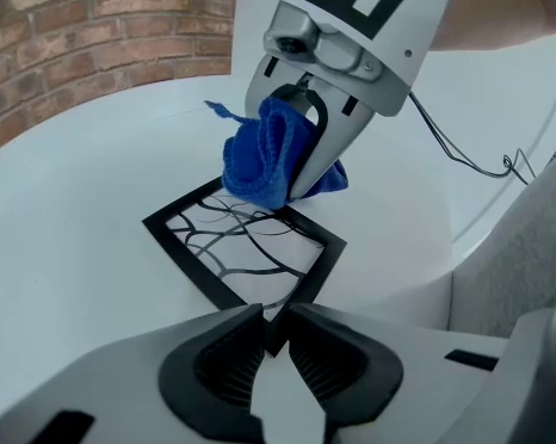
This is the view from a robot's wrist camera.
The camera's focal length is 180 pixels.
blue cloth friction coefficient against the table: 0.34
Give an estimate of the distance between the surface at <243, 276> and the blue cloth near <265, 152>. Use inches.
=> They're about 3.5 inches apart.
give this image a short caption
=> gripper holding a blue cloth
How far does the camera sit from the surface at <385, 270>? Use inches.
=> 6.1 inches from the camera.
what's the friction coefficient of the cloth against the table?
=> the cloth's friction coefficient against the table is 0.34.
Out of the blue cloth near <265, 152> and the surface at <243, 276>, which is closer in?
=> The blue cloth near <265, 152> is closest.
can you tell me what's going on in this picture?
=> a gripper holds a bunched-up blue cloth over a white surface with a black-bordered square on it, while another gripper's black fingers show at the bottom and a brick wall is in the background.
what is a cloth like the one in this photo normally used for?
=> wiping and cleaning
